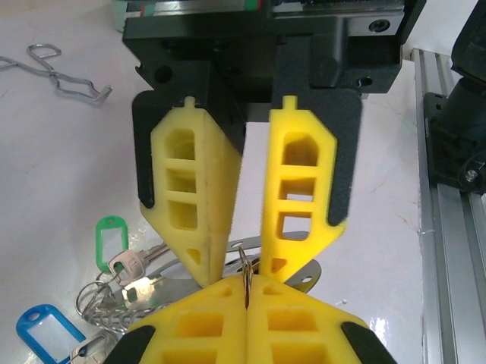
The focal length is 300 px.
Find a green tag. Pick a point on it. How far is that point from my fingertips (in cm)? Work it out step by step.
Where the fingertips would meet: pixel (248, 292), depth ≈ 9.4 cm
Green tag: pixel (112, 230), depth ≈ 23.4 cm
Forward = object depth - fingertip depth = 23.4 - 9.4 = 14.0 cm
Right of the fingertips ≈ -10.5 cm
Down from the fingertips ≈ 0.4 cm
Distance = √(forward² + right² + down²) = √(14.0² + (-10.5)² + 0.4²) = 17.5 cm
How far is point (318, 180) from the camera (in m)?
0.088
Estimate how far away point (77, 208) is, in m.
0.246
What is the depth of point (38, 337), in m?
0.175
